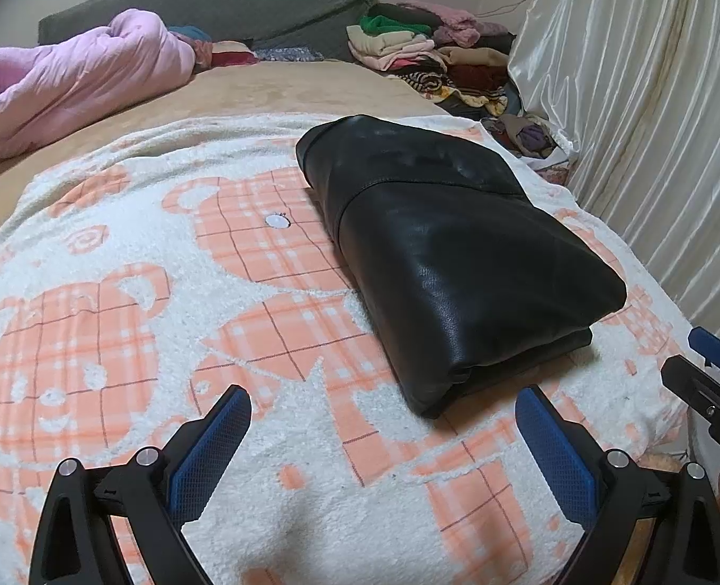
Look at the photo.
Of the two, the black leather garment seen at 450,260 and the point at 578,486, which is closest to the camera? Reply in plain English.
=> That would be the point at 578,486.
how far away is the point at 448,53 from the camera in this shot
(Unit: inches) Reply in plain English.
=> Around 50.4 in.
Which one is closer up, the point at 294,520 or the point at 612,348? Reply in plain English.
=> The point at 294,520, I think.
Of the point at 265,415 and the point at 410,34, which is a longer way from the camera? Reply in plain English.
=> It would be the point at 410,34.
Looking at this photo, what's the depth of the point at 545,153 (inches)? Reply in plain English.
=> Somewhere near 50.2 in.
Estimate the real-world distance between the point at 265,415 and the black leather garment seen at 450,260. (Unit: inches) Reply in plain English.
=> Close to 6.0 in.
